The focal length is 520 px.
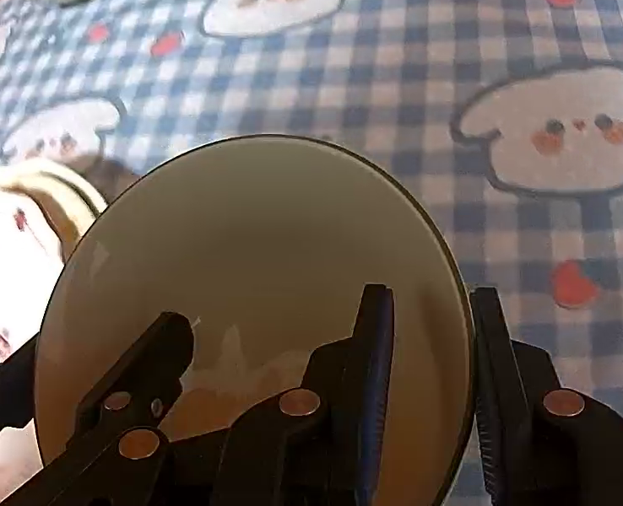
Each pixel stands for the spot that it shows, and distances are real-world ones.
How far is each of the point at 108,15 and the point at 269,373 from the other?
1.153 ft

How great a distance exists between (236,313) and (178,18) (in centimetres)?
27.2

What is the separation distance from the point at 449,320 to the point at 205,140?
0.718 feet

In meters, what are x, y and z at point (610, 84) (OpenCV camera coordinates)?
(0.156, -0.087, 0.231)

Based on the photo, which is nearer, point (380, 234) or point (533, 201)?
point (380, 234)

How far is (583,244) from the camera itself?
20.8cm

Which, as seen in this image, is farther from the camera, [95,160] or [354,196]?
[95,160]

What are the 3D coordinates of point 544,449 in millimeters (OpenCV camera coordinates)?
(34, 32, 72)

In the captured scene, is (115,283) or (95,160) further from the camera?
(95,160)

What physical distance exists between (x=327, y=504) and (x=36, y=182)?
0.253m

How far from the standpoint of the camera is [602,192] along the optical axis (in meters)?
0.213

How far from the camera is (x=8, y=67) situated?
1.302 feet

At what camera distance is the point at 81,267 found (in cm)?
15.1

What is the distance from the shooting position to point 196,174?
14.7 cm

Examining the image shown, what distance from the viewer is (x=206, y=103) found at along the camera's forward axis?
0.989 feet

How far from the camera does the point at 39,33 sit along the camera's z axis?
0.404 meters

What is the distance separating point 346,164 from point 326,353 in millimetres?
51

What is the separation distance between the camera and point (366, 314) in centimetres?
11.0

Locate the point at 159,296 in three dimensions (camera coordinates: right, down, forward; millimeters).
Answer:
(-48, 15, 160)

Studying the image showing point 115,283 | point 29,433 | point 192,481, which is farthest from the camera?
point 29,433

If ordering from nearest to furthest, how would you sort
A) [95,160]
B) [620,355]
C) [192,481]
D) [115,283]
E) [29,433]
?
[192,481] < [115,283] < [620,355] < [29,433] < [95,160]

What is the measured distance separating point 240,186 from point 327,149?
0.030 meters

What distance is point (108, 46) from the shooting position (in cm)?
35.7
